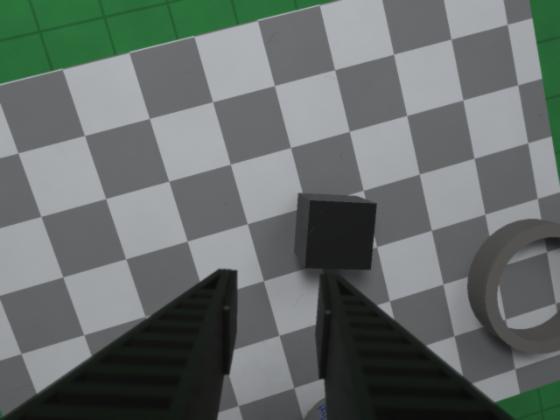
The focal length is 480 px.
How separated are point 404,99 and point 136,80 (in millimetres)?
177

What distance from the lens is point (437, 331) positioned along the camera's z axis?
35.4 centimetres

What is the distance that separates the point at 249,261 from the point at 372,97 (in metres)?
0.14

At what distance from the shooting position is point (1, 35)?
288 mm

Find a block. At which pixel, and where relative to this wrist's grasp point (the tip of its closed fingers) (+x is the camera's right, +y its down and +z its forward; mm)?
(334, 231), offset (34, -9, 178)

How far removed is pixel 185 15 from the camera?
0.984 ft

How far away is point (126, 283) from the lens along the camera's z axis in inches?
12.53

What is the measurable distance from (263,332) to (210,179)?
11.3cm

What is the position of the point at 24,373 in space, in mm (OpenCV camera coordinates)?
(-169, 108, 318)

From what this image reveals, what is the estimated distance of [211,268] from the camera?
325 millimetres

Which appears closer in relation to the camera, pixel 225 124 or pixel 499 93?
pixel 225 124

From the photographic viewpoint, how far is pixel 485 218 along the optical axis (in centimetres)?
34.6

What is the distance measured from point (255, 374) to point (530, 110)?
0.27 metres

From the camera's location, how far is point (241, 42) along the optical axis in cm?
30.6

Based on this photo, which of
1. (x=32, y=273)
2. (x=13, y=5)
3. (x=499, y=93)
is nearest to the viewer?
(x=13, y=5)

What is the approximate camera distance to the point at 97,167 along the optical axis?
12.03 inches

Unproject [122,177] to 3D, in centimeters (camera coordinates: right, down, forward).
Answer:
(-10.2, -2.1, 30.8)
